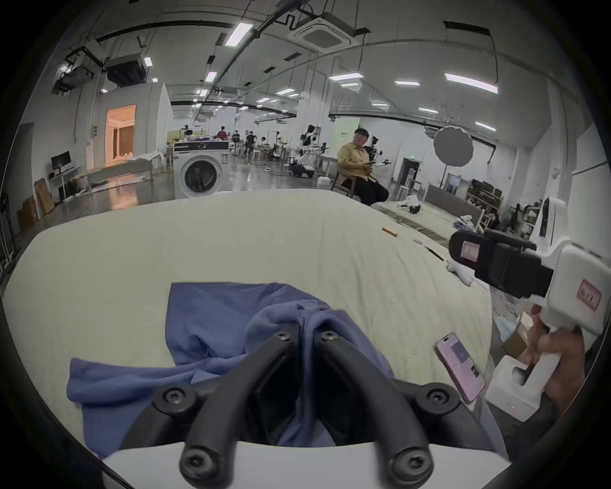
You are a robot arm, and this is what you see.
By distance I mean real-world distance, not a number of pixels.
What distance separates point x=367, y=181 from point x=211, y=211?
Looks like 203.6 cm.

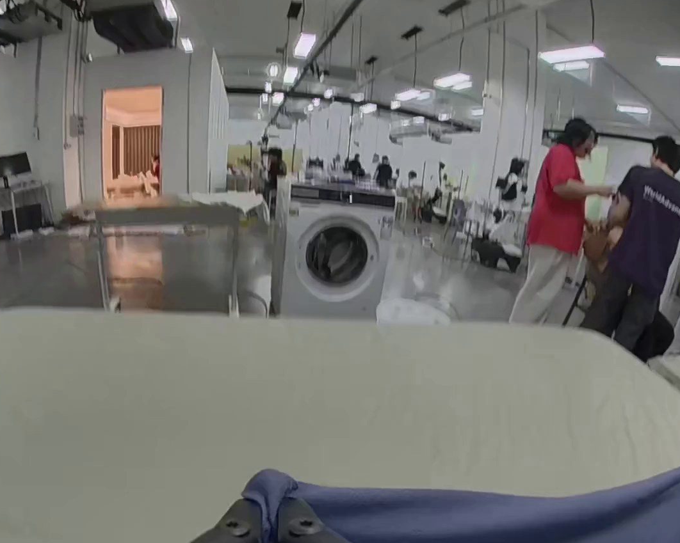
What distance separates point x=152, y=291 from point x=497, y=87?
Looks like 722.2 cm.

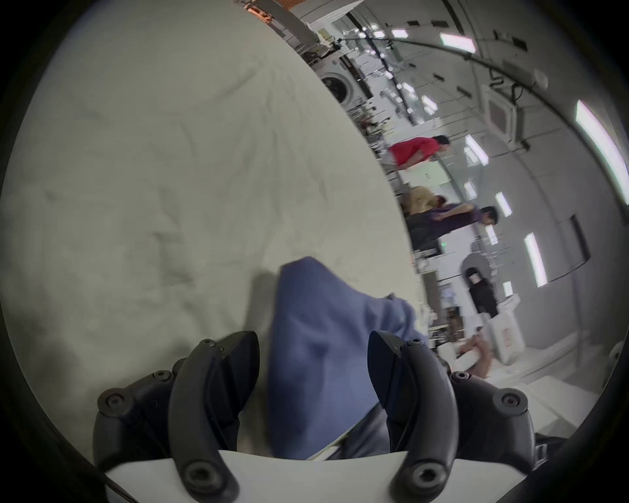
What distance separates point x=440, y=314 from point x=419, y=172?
Looks like 444.8 cm.

